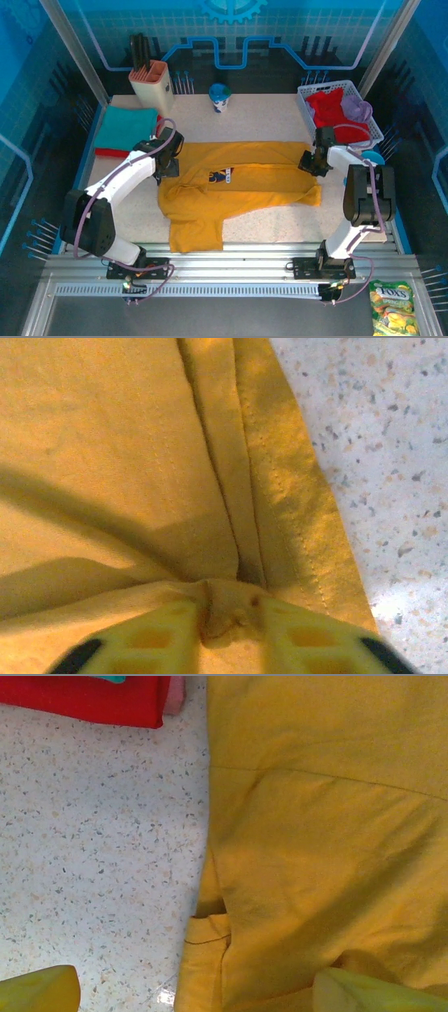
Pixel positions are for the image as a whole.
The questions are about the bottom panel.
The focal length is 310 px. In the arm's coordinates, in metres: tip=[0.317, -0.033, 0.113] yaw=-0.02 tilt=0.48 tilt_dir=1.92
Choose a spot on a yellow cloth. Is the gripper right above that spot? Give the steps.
Yellow cloth: at (319, 837)
Spot straight below the gripper: (224, 924)
Gap right in the picture ~ 0.052 m
Gap up in the picture ~ 0.050 m
Picture right, in the arm's axes = (cos(yaw), sin(yaw)) = (cos(-0.02), sin(-0.02)) = (1.000, -0.020)
Picture up, in the arm's axes = (-sin(yaw), cos(yaw)) = (0.020, 1.000)
Move = gap right * picture right + gap up * picture up = 0.052 * (1.000, -0.020) + 0.050 * (0.020, 1.000) = (0.053, 0.049) m
Goal = tip + move = (0.317, -0.033) + (0.053, 0.049) = (0.370, 0.016) m
Length of the move = sqrt(0.053**2 + 0.049**2) = 0.072 m
Lined up (within 0.02 m)? 0.072 >= 0.02, so no
